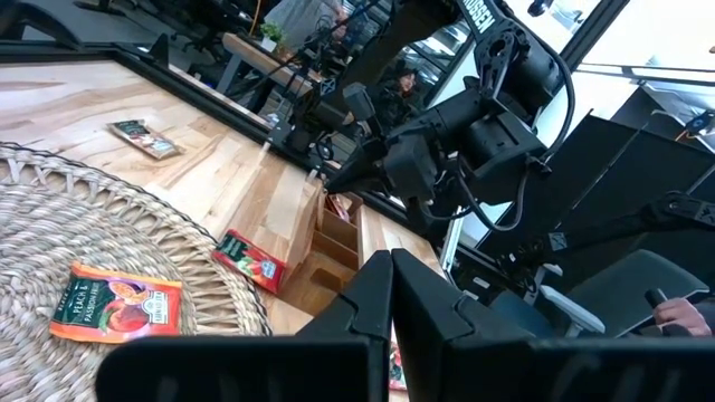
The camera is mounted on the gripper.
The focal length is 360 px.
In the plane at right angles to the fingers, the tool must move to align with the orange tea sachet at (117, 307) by 17.7 centimetres to the left and 9.6 centimetres down.
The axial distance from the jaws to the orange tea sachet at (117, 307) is 11.0 centimetres.
